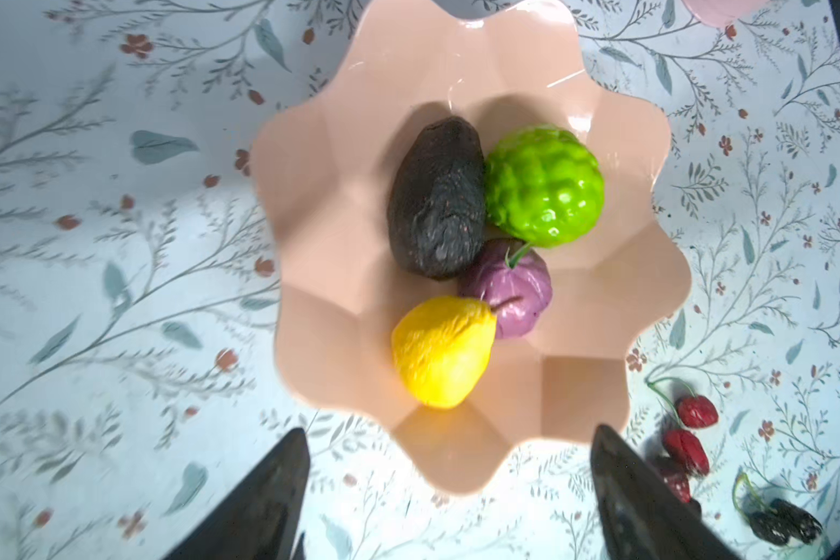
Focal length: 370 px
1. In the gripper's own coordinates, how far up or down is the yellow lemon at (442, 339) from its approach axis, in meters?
It's 0.032 meters down.
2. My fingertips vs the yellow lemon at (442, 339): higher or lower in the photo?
In the photo, the fingertips appear lower than the yellow lemon at (442, 339).
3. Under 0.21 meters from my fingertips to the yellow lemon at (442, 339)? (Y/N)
Y.
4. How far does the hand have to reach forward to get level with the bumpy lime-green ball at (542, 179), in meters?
That'd be 0.124 meters.
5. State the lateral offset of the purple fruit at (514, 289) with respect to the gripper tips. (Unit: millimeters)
39 millimeters right, roughly.
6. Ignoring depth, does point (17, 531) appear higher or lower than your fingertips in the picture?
Point (17, 531) is lower in the picture.
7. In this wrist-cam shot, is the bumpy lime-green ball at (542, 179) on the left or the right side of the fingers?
It's right for the bumpy lime-green ball at (542, 179).
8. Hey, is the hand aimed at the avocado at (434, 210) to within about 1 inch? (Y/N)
Y.
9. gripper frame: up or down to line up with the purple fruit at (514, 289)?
Move down.
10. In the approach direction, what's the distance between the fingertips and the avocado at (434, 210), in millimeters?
Approximately 117 millimeters.
